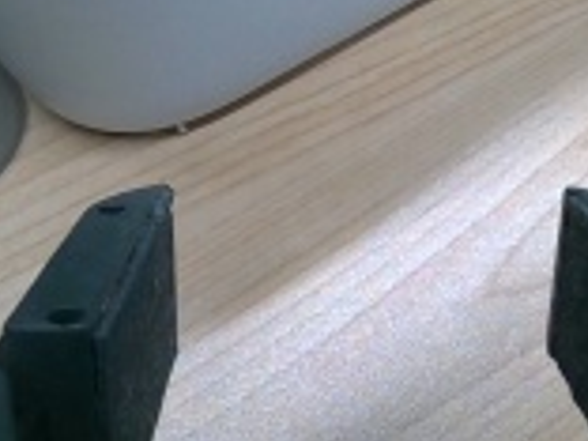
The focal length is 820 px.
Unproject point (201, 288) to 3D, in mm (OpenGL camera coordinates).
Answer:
(-17, -12, -147)

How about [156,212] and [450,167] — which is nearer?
[156,212]

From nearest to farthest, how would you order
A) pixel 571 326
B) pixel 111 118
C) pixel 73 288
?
pixel 73 288 < pixel 571 326 < pixel 111 118

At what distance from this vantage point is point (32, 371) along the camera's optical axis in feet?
0.230

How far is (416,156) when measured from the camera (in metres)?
0.165

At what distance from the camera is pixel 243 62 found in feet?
0.541

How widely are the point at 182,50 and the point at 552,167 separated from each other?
0.075 metres

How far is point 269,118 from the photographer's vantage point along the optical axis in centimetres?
17.2

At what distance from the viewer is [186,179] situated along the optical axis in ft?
0.533

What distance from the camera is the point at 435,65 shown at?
0.594 feet

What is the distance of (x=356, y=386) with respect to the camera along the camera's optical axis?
13.4cm

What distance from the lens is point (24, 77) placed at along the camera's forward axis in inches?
6.60

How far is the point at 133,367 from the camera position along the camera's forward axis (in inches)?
3.18

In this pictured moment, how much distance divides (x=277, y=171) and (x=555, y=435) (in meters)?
0.071

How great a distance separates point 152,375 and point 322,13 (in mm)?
103

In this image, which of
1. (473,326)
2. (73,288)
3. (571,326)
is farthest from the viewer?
(473,326)

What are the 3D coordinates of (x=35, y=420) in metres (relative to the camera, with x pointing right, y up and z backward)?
(-0.022, -0.017, -0.071)

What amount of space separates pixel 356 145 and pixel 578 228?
78mm

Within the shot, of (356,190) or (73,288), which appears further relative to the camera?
(356,190)

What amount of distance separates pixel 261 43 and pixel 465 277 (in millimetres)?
62

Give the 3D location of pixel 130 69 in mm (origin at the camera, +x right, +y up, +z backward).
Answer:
(-30, 28, -151)

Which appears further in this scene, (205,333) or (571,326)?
(205,333)
